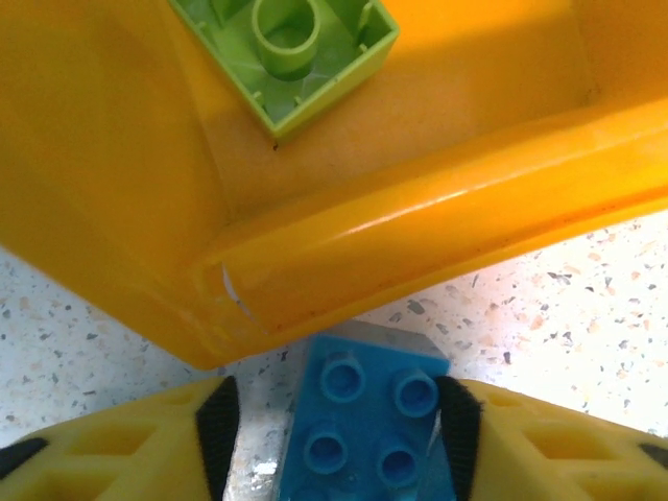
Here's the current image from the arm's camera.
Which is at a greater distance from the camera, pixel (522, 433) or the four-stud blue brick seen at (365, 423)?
Looks like the four-stud blue brick seen at (365, 423).
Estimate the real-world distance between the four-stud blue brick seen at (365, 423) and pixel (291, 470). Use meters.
About 0.020 meters.
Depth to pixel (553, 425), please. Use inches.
2.7 inches from the camera.
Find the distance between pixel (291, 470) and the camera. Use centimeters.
I'd estimate 9.1 centimeters.
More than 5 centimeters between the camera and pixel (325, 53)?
yes
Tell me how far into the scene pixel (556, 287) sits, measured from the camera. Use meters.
I'd say 0.110 meters.
